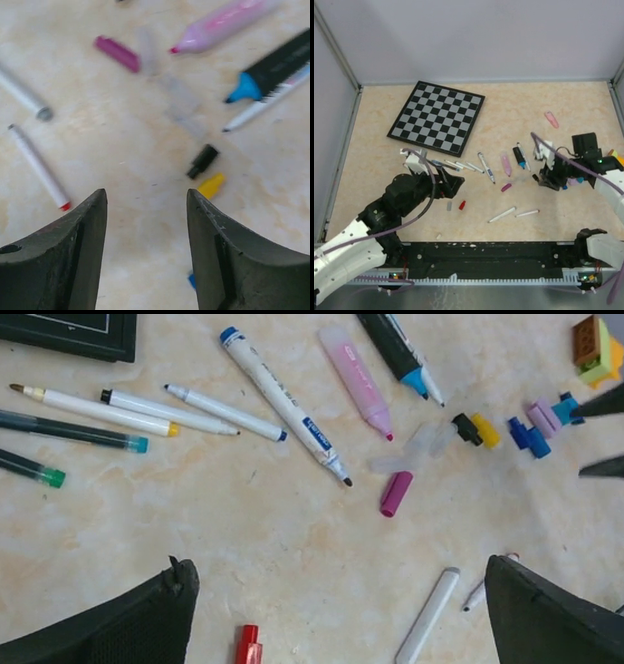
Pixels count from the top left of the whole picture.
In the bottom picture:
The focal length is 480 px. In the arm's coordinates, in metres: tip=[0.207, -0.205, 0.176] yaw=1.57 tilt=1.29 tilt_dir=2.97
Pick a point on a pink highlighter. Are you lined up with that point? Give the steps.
Pink highlighter: pixel (355, 381)
Going straight down, the gripper lands at: (198, 624)
Gap right in the picture ≈ 0.097 m
Gap up in the picture ≈ 0.194 m
Picture right, in the arm's axes = (cos(yaw), sin(yaw)) = (cos(1.57), sin(1.57)) = (0.001, 1.000)
Picture up, in the arm's axes = (-sin(yaw), cos(yaw)) = (-1.000, 0.001)
Move = gap right * picture right + gap up * picture up = 0.097 * (0.001, 1.000) + 0.194 * (-1.000, 0.001) = (-0.194, 0.097) m
Goal = tip + move = (0.207, -0.205) + (-0.194, 0.097) = (0.013, -0.108) m
Distance to move = sqrt((-0.194)^2 + 0.097^2) = 0.217 m
Lined up (within 0.02 m)? 0.217 >= 0.02, so no
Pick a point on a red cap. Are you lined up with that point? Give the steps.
Red cap: pixel (247, 654)
Going straight down, the gripper lands at: (198, 624)
Gap right in the picture ≈ 0.027 m
Gap up in the picture ≈ -0.015 m
Picture right, in the arm's axes = (cos(yaw), sin(yaw)) = (cos(1.57), sin(1.57)) = (0.001, 1.000)
Picture up, in the arm's axes = (-sin(yaw), cos(yaw)) = (-1.000, 0.001)
Move = gap right * picture right + gap up * picture up = 0.027 * (0.001, 1.000) + (-0.015) * (-1.000, 0.001) = (0.015, 0.027) m
Goal = tip + move = (0.207, -0.205) + (0.015, 0.027) = (0.222, -0.178) m
Distance to move = sqrt(0.015^2 + 0.027^2) = 0.031 m
Lined up (within 0.02 m)? 0.031 >= 0.02, so no
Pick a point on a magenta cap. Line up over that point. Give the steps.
Magenta cap: pixel (396, 492)
Going straight down, the gripper lands at: (198, 624)
Gap right in the picture ≈ 0.138 m
Gap up in the picture ≈ 0.110 m
Picture right, in the arm's axes = (cos(yaw), sin(yaw)) = (cos(1.57), sin(1.57)) = (0.001, 1.000)
Picture up, in the arm's axes = (-sin(yaw), cos(yaw)) = (-1.000, 0.001)
Move = gap right * picture right + gap up * picture up = 0.138 * (0.001, 1.000) + 0.110 * (-1.000, 0.001) = (-0.110, 0.138) m
Goal = tip + move = (0.207, -0.205) + (-0.110, 0.138) = (0.097, -0.067) m
Distance to move = sqrt((-0.110)^2 + 0.138^2) = 0.176 m
Lined up before moving (within 0.02 m)? 0.176 >= 0.02, so no
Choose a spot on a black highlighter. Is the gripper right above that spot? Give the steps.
Black highlighter: pixel (389, 344)
Going straight down, the gripper lands at: (198, 624)
Gap right in the picture ≈ 0.130 m
Gap up in the picture ≈ 0.244 m
Picture right, in the arm's axes = (cos(yaw), sin(yaw)) = (cos(1.57), sin(1.57)) = (0.001, 1.000)
Picture up, in the arm's axes = (-sin(yaw), cos(yaw)) = (-1.000, 0.001)
Move = gap right * picture right + gap up * picture up = 0.130 * (0.001, 1.000) + 0.244 * (-1.000, 0.001) = (-0.244, 0.130) m
Goal = tip + move = (0.207, -0.205) + (-0.244, 0.130) = (-0.037, -0.075) m
Distance to move = sqrt((-0.244)^2 + 0.130^2) = 0.276 m
Lined up (within 0.02 m)? 0.276 >= 0.02, so no
